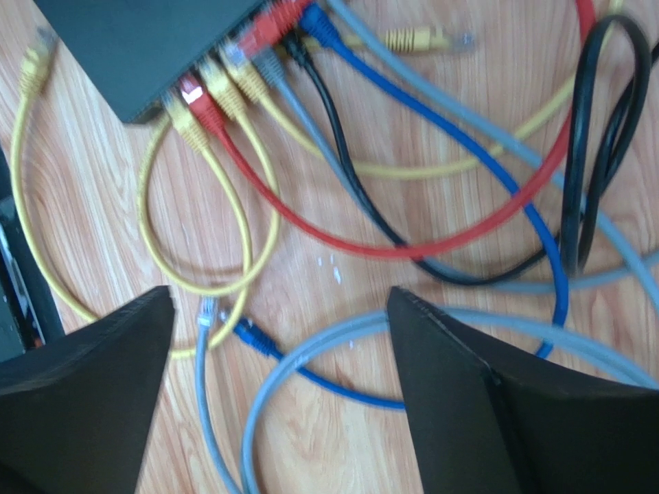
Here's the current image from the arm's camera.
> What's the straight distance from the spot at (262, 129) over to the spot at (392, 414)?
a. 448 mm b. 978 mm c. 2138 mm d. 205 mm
d
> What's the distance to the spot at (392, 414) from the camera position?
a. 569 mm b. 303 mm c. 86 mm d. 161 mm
b
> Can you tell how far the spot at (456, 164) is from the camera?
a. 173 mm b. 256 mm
b
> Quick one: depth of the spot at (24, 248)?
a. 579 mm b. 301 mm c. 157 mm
b
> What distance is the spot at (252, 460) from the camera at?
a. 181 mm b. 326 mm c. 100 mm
b
